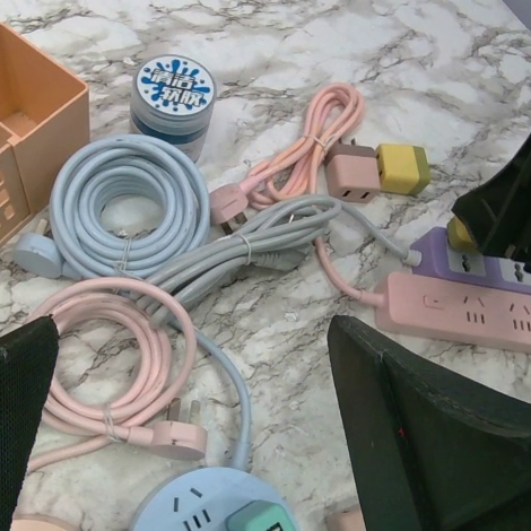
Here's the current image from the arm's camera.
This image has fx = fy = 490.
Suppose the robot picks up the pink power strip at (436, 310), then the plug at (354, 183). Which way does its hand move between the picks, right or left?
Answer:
left
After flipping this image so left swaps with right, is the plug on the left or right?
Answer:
left
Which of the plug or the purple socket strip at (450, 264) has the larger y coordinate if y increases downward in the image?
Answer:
the purple socket strip
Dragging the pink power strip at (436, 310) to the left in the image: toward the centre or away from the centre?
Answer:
toward the centre
